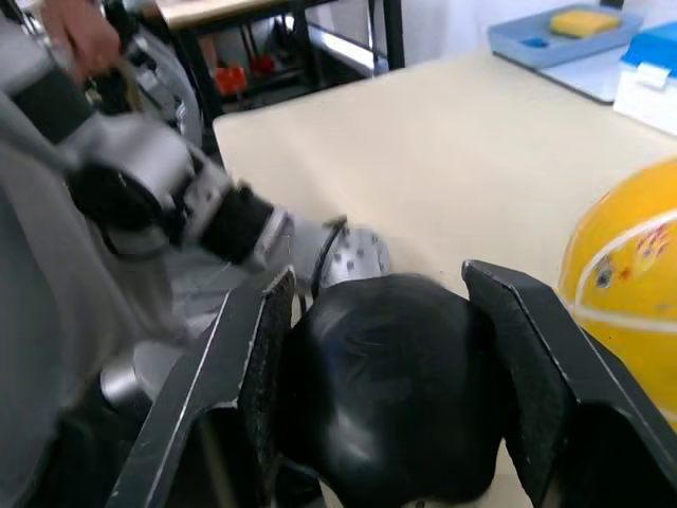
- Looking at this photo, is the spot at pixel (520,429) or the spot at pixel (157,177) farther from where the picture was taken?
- I'd go with the spot at pixel (157,177).
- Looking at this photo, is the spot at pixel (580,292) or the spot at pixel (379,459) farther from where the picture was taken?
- I'd go with the spot at pixel (580,292).
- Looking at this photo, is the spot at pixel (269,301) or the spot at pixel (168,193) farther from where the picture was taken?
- I'd go with the spot at pixel (168,193).
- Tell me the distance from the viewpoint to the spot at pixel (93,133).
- Somewhere near 27.5 cm.
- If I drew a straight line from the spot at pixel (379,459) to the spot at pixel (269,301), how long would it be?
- Roughly 3.3 cm.
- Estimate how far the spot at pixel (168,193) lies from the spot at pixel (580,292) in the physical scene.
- roughly 26.9 cm
